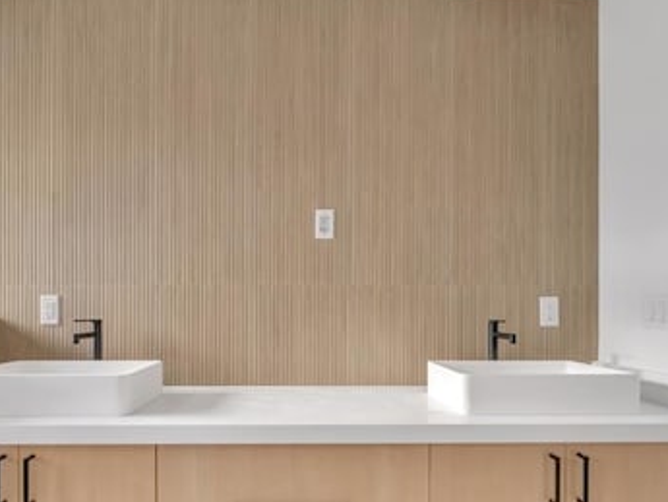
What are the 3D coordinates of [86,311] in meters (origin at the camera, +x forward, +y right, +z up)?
(2.16, -0.94, -0.23)

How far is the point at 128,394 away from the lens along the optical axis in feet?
5.09

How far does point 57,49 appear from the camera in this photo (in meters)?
2.22

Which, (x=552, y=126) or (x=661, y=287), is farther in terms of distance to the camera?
(x=552, y=126)

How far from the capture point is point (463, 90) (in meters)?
2.29

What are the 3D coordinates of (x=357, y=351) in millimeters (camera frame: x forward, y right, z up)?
(2192, 87, -391)

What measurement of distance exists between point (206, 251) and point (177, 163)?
348 mm

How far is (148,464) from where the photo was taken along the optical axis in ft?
4.65

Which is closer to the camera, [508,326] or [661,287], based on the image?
[661,287]

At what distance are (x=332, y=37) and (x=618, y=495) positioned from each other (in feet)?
5.93

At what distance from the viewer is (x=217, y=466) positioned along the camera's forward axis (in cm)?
143

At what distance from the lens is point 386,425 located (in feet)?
4.75

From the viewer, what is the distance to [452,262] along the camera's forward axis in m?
2.24

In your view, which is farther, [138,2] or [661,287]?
[138,2]

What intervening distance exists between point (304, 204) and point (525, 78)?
0.98 meters

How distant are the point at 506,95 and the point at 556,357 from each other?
1028 mm

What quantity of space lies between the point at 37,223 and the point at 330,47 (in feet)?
4.26

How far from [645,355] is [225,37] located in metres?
1.89

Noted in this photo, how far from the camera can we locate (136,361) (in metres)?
2.03

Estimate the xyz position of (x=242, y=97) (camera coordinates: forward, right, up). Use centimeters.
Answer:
(224, -35, 57)

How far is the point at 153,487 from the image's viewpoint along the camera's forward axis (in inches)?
55.6
